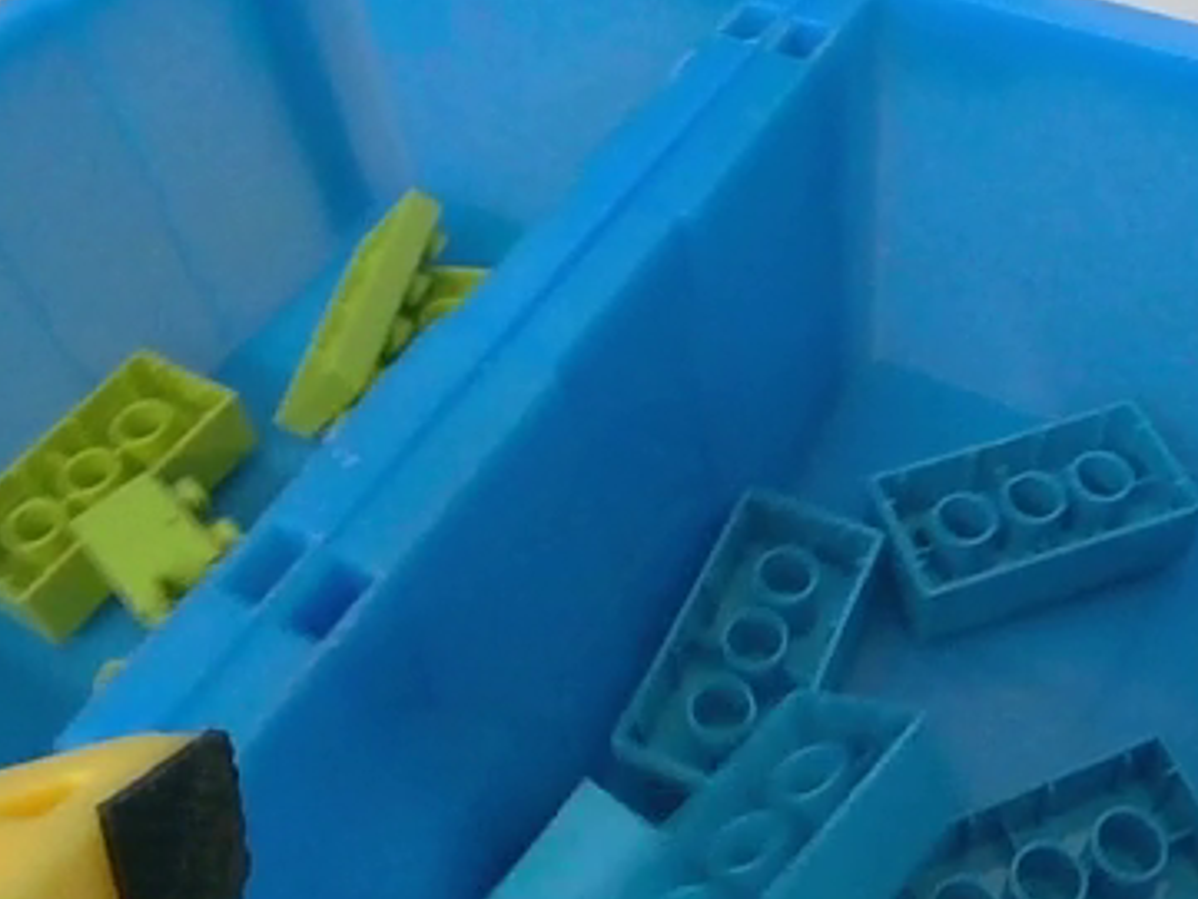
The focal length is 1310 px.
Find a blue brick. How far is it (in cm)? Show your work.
Pixel: (1070, 505)
Edges: (1018, 436), (1065, 595)
Span in the image = √((1065 − 1018)² + (595 − 436)²) = 166 px
Physical span ≈ 3.5 cm
Depth = focal length × physical span / span in the image = 1310 × 3.5 / 166 = 27.6 cm
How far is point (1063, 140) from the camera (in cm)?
25.5
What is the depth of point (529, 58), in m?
0.315
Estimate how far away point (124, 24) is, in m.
0.284
